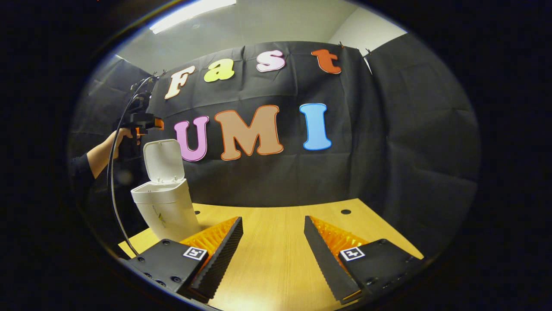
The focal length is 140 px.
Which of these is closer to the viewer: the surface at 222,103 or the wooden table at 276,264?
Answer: The wooden table at 276,264
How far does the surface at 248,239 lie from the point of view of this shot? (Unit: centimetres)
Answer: 48.0cm
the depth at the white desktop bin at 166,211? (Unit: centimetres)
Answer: 32.7cm
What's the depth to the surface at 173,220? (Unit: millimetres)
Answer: 347mm
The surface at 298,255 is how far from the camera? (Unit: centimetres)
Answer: 37.3cm
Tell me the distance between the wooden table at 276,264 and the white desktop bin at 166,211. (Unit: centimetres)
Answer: 38.5cm
